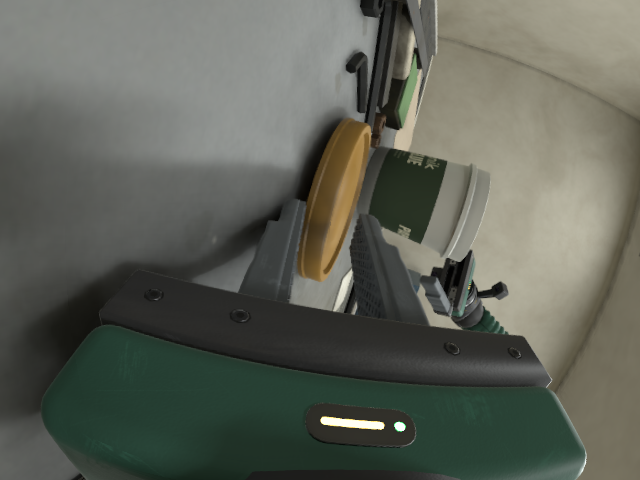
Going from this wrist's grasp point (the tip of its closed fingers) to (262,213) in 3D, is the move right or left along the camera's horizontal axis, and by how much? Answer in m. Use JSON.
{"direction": "left", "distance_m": 0.033}

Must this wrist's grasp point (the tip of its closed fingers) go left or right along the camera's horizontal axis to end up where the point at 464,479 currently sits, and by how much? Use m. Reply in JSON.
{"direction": "right", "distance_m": 0.019}

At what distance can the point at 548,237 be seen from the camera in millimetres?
2434

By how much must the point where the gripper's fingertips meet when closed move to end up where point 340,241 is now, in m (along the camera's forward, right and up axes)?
(0.095, 0.013, -0.009)

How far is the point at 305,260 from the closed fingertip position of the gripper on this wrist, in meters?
0.028

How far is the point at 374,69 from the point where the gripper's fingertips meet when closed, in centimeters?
15.2

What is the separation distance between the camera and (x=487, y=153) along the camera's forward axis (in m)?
2.531

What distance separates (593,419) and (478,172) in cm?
298.4

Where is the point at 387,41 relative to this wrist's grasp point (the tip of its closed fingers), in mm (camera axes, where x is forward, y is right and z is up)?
(48, 52, 159)

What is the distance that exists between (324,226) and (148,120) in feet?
0.393

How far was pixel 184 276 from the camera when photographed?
0.376 feet

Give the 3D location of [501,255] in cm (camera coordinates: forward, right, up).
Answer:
(260.3, 163.3, -13.9)

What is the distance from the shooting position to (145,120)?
73mm

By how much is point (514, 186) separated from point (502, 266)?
72.7 cm

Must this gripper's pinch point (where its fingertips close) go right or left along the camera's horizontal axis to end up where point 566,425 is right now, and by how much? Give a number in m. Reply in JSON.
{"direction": "right", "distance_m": 0.050}

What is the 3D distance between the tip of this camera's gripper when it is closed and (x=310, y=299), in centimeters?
14.9

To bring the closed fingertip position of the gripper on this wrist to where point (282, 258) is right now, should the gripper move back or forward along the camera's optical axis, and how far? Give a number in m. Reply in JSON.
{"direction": "back", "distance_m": 0.070}

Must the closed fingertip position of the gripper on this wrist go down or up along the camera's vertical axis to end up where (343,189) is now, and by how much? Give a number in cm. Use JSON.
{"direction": "up", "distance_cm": 2.5}

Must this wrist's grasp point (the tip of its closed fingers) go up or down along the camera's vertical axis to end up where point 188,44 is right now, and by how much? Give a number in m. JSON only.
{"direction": "up", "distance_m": 0.047}

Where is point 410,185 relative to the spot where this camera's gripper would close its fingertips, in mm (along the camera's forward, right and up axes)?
(148, 92, 50)
